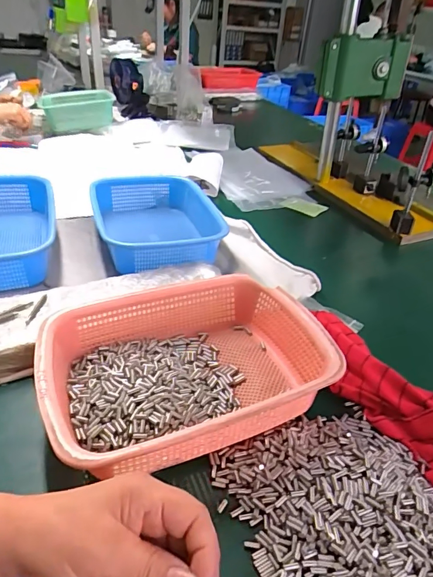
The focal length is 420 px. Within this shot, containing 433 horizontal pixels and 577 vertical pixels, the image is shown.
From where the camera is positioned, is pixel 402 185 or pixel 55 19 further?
pixel 55 19

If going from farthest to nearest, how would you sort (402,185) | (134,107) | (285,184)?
1. (134,107)
2. (285,184)
3. (402,185)

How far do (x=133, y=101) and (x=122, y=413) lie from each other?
1325 millimetres

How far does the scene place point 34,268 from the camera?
1.980 ft

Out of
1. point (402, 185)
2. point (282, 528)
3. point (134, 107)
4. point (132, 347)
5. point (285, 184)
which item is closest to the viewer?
point (282, 528)

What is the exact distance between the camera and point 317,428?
0.445 metres

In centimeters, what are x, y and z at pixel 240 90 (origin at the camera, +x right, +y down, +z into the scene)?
(10.6, -88.2, 187.3)

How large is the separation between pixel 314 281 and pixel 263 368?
0.212 m

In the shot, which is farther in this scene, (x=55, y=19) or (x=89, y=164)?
(x=55, y=19)

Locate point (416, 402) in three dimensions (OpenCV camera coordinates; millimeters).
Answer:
(214, 123, 449)

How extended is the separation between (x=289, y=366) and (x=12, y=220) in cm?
57.3

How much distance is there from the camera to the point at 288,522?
0.363m

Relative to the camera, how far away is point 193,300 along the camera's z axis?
55.0 cm

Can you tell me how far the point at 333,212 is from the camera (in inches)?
37.64

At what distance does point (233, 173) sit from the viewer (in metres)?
1.097

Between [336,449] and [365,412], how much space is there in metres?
0.080

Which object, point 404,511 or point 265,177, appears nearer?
point 404,511

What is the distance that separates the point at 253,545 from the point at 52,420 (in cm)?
19.9

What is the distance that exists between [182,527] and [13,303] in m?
0.387

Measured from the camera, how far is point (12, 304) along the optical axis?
0.530 m

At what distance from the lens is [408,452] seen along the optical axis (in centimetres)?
42.9

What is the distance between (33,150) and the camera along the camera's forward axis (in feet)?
3.432

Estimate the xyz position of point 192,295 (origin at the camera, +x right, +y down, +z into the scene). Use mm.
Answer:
(-31, 9, 546)
